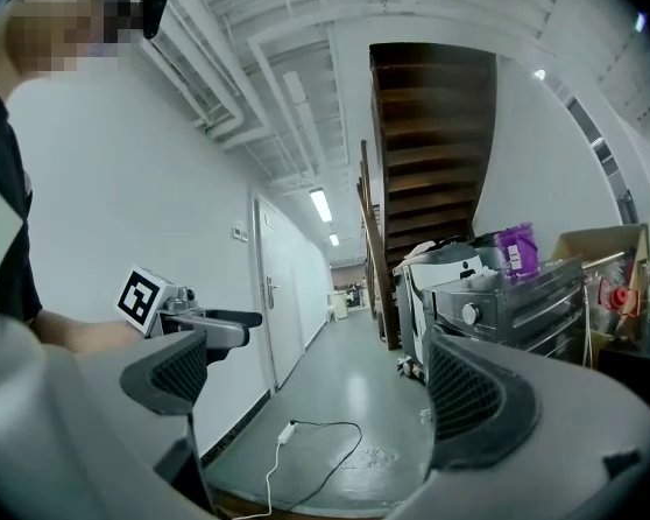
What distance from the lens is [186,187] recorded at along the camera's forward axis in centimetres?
87.5

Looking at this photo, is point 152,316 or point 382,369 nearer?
point 152,316

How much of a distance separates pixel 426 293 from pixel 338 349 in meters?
2.12

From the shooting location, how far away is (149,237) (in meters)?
0.61

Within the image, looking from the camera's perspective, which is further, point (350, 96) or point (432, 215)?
point (432, 215)

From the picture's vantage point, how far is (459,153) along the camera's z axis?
135.8 centimetres

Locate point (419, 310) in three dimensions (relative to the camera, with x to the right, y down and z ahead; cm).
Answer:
(68.4, 36.6, 118.0)

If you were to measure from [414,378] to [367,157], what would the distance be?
2.33 meters

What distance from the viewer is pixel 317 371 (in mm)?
1865

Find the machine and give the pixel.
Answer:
(509,296)

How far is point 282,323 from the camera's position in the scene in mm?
1883

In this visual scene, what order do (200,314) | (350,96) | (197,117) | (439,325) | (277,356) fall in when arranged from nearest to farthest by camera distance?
(200,314) → (439,325) → (197,117) → (350,96) → (277,356)

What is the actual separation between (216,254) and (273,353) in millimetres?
1056

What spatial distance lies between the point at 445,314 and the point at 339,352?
211.4cm

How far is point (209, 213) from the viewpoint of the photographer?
1064 millimetres

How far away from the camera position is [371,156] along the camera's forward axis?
6.116ft

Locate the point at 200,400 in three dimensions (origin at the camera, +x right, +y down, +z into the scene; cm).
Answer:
(-66.1, 78.3, 69.1)

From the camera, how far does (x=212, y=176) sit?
1123mm
